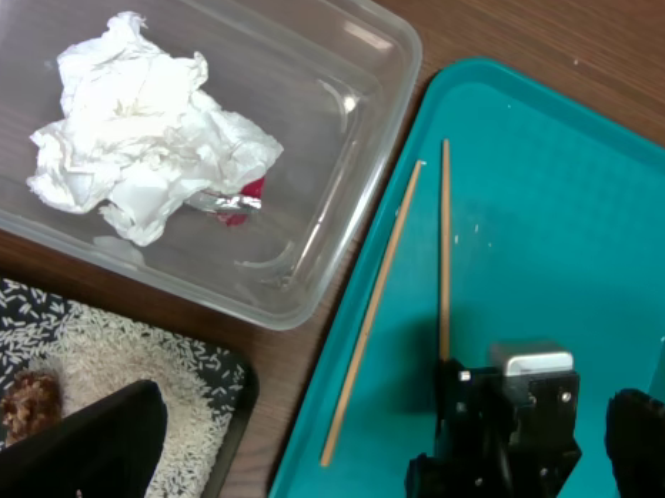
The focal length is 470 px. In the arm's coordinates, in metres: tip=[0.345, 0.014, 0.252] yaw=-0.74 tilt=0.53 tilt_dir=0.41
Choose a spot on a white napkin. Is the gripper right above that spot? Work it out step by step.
White napkin: at (147, 146)
Where the gripper would land: (314, 308)
Error right in the image ≈ -0.097 m
Error up in the image ≈ 0.093 m
Image right, in the arm's axes = (cos(yaw), sin(yaw)) = (cos(-0.74), sin(-0.74)) = (0.738, -0.674)
Image up, in the arm's axes = (-sin(yaw), cos(yaw)) = (0.674, 0.738)
Move = error right × image right + error up × image up = -0.097 × (0.738, -0.674) + 0.093 × (0.674, 0.738) = (-0.009, 0.134) m
New position = tip + move = (0.345, 0.014) + (-0.009, 0.134) = (0.336, 0.148) m
Length of the move = √((-0.009)² + 0.134²) = 0.134 m
Lined up (within 0.02 m)? 0.134 ≥ 0.02, so no
